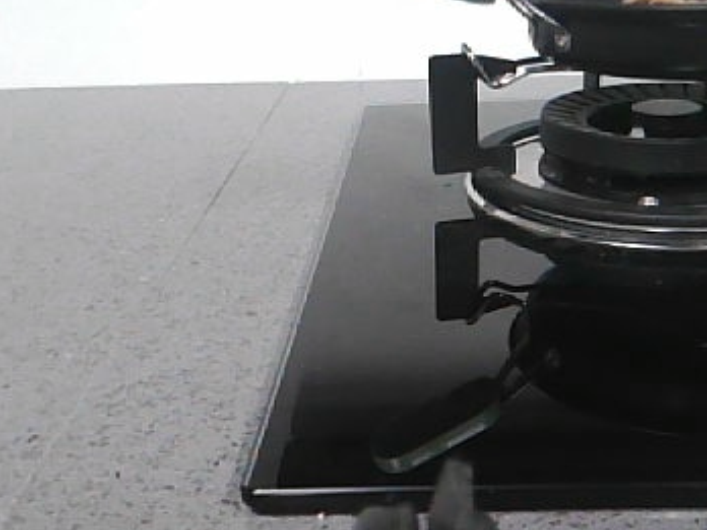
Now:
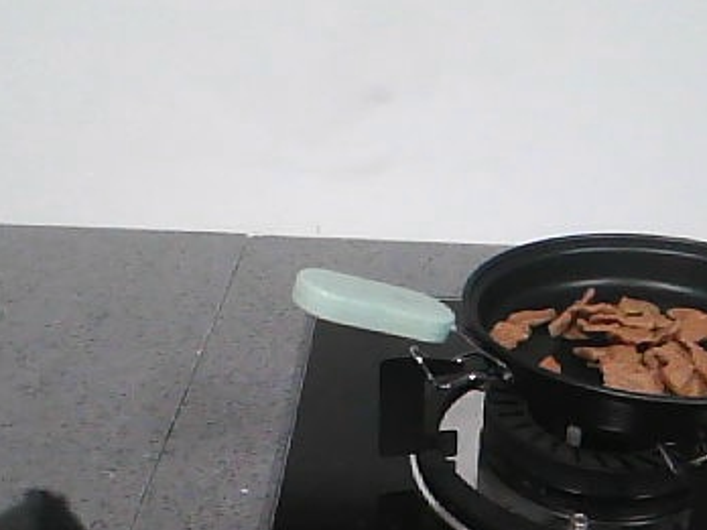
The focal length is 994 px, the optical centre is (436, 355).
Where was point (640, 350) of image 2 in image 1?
hidden
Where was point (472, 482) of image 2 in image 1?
[532, 184]
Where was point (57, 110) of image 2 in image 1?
out of view
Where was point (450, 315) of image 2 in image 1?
out of view
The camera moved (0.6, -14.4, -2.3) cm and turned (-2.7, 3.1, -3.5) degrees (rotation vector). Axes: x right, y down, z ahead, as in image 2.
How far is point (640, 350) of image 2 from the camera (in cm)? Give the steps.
Match in image 1: hidden, so can't triangulate
Depth by eye ~ 42.6 cm
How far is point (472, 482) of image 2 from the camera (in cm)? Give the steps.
Match in image 1: (532, 184)
Lens distortion: small
Corrected for the turn = (532, 184) rotated by (2.7, -3.1, 3.5) degrees = (490, 141)
Parallax in y = 141 - 482 = -341 px
Pixels from centre = 141 - 355 = -214 px
Depth = (focal length * move down - pixels from centre * move ahead) / parallax = (994 * (-14.4) - (-214) * (-2.3)) / (-341) = (-14313.6 - 492.2) / (-341) = -14805.8 / (-341) = 43.4 cm
